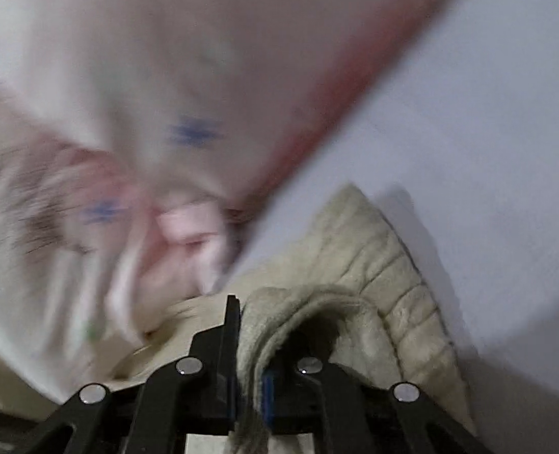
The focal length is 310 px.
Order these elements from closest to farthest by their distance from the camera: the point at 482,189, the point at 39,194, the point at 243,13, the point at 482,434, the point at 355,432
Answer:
the point at 355,432 → the point at 482,434 → the point at 482,189 → the point at 243,13 → the point at 39,194

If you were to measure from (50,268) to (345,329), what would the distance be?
32.7 cm

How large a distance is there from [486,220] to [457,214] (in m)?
0.015

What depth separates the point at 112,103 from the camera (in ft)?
0.711

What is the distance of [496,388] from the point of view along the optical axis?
3.29 inches

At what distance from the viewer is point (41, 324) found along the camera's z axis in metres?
0.302

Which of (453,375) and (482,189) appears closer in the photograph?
(453,375)

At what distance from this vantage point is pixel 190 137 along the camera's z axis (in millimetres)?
241

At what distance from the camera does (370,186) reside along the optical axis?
0.576 feet

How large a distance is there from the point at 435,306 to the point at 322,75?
18.3 centimetres

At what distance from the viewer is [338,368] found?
8.0cm

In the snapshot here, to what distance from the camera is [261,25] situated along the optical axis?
0.652ft

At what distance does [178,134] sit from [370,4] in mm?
183

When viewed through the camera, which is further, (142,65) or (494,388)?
(142,65)

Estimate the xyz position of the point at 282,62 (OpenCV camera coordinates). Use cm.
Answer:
(0.5, -12.3, 21.4)

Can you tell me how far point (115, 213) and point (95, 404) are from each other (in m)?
0.256

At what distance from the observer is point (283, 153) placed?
0.839 ft

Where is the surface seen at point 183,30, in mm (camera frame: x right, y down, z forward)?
(-67, -147, 193)

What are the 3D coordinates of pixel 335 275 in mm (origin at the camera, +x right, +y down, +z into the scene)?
(25, 21, 137)

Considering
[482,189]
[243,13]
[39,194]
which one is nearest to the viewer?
[482,189]

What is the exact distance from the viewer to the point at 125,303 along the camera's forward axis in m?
0.301

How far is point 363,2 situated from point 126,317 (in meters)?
0.369
